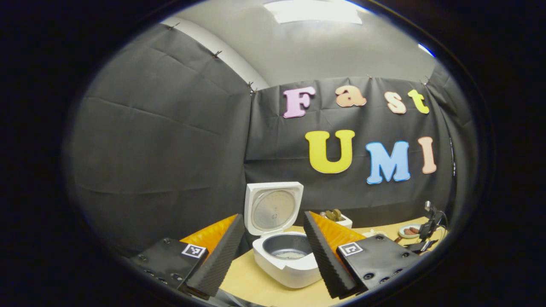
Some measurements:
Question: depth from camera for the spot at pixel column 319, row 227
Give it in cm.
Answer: It's 10.5 cm away.

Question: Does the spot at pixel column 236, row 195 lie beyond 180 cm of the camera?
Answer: No.

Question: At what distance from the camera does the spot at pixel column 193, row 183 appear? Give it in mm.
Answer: Maybe 681 mm.

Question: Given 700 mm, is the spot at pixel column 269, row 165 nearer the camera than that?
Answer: No.

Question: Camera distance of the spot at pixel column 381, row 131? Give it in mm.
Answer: Its depth is about 759 mm.

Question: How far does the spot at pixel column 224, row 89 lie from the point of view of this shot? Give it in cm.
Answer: That's 97.7 cm.

